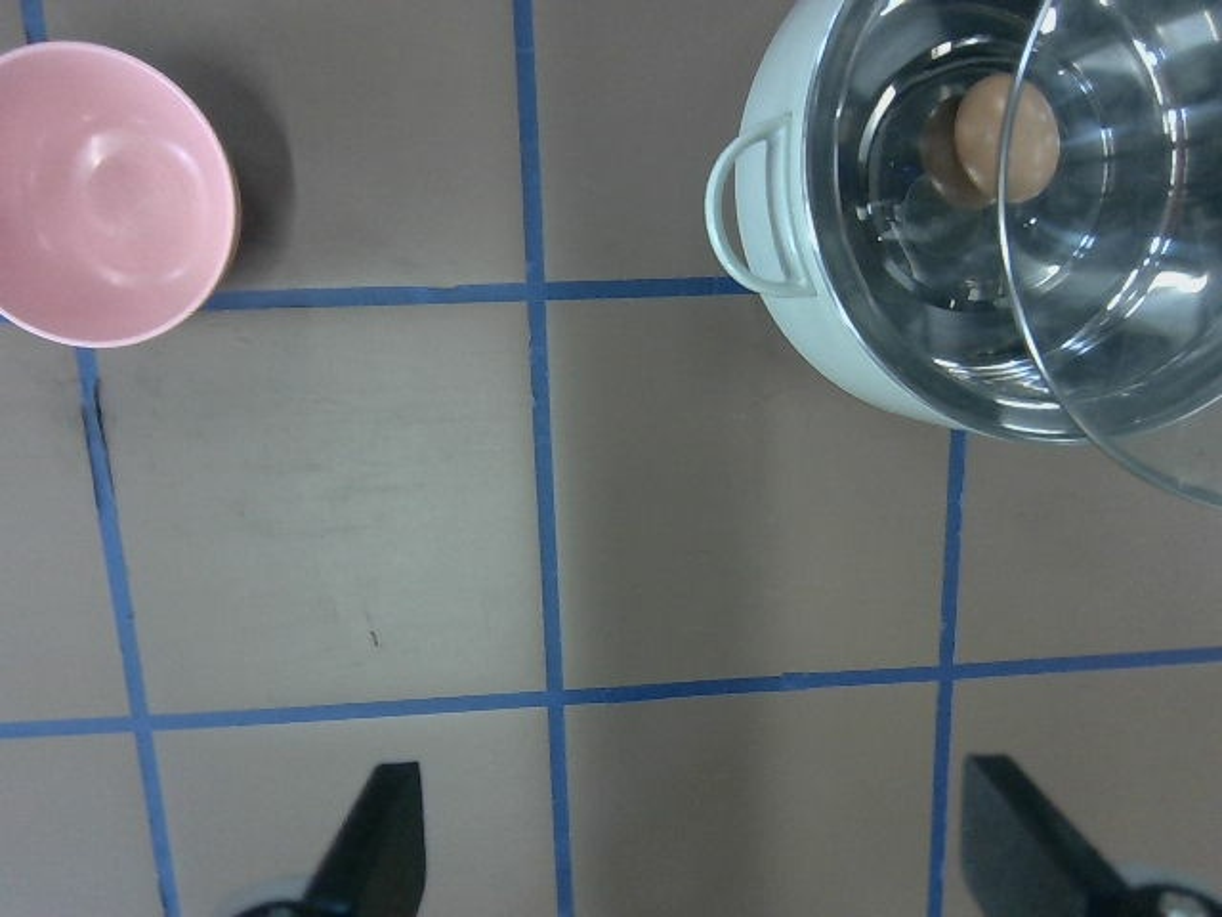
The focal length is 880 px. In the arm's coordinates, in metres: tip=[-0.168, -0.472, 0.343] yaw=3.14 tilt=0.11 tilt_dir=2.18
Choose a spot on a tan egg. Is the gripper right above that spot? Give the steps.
Tan egg: at (982, 109)
Going straight down, the gripper lands at: (598, 444)
Offset right in the picture ≈ 0.175 m
Offset up in the picture ≈ 0.164 m
Picture right, in the arm's axes = (cos(yaw), sin(yaw)) = (cos(3.14), sin(3.14)) = (-1.000, 0.002)
Picture up, in the arm's axes = (-sin(yaw), cos(yaw)) = (-0.002, -1.000)
Move = offset right · picture right + offset up · picture up = 0.175 · (-1.000, 0.002) + 0.164 · (-0.002, -1.000) = (-0.175, -0.164) m
Goal = tip + move = (-0.168, -0.472) + (-0.175, -0.164) = (-0.343, -0.636) m
Length of the move = √((-0.175)² + (-0.164)²) = 0.240 m
Lined up (within 0.02 m)? 0.240 ≥ 0.02, so no
